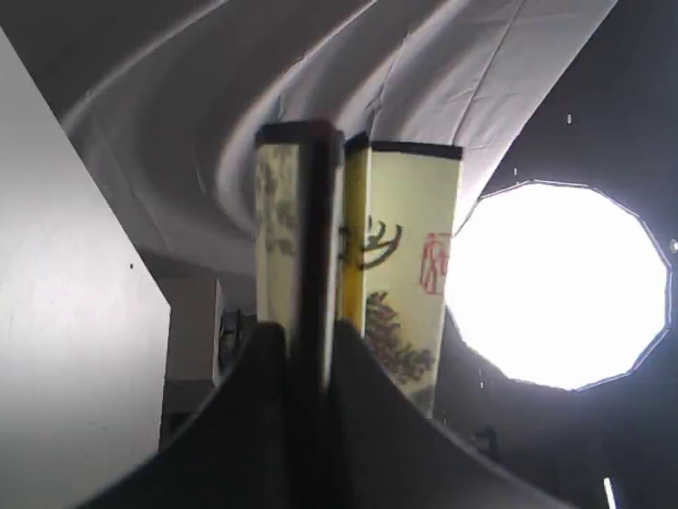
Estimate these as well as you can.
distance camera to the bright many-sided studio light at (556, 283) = 2.96 metres
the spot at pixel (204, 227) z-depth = 2.23 metres
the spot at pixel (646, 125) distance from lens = 3.71 metres
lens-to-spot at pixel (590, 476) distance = 4.77 metres
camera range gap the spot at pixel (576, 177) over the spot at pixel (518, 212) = 1.04 metres
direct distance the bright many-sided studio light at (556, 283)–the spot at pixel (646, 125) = 1.37 metres
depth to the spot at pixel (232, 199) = 2.08 metres
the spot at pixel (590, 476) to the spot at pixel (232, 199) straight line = 3.84 metres
